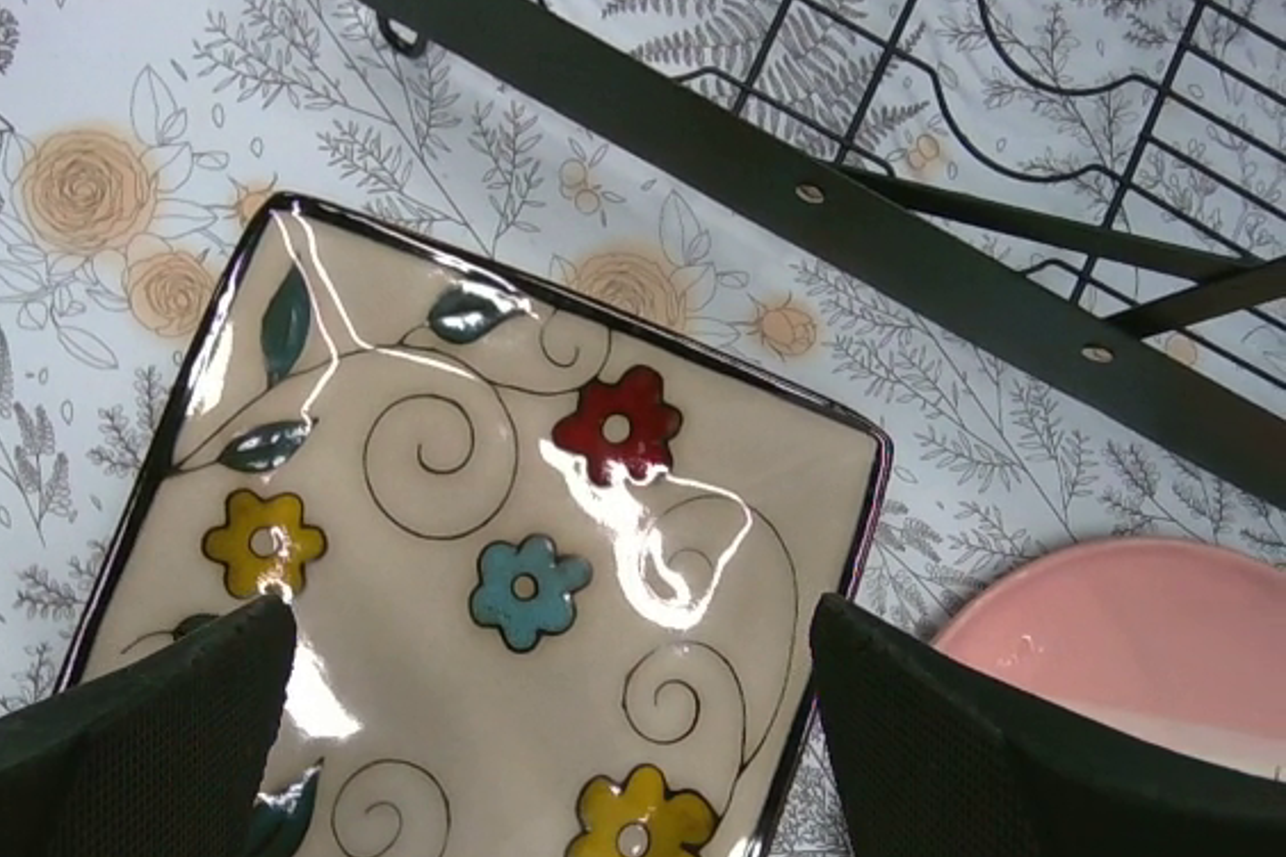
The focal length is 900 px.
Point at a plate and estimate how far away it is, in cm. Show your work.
Pixel: (552, 534)
Endpoints: (129, 515), (797, 760)
Apparent span = √((797 − 129)² + (760 − 515)²) = 712 px
Real span ≈ 21.3 cm
Depth = focal length × real span ÷ apparent span = 900 × 21.3 ÷ 712 = 26.9 cm
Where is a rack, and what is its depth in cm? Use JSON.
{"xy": [742, 126], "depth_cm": 22.4}
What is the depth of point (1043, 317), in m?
0.243
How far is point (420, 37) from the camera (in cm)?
28.2
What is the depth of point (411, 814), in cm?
27.0
